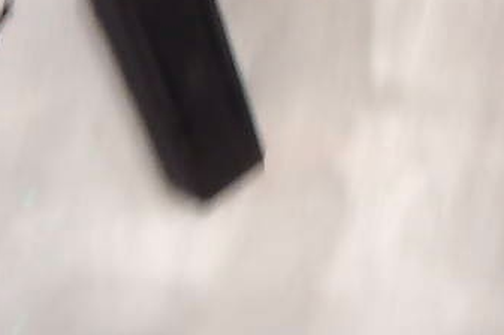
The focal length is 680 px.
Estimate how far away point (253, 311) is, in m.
0.439
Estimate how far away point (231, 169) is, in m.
0.360
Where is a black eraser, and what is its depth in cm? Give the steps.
Pixel: (171, 65)
Edge pixels: (129, 95), (230, 51)
Apparent span = √((230 − 129)² + (95 − 51)²) = 110 px
Actual span ≈ 5.4 cm
Distance = focal length × actual span / apparent span = 680 × 5.4 / 110 = 33.4 cm
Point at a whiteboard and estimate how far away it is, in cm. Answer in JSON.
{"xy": [429, 186], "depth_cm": 52.7}
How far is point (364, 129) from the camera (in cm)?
45.8
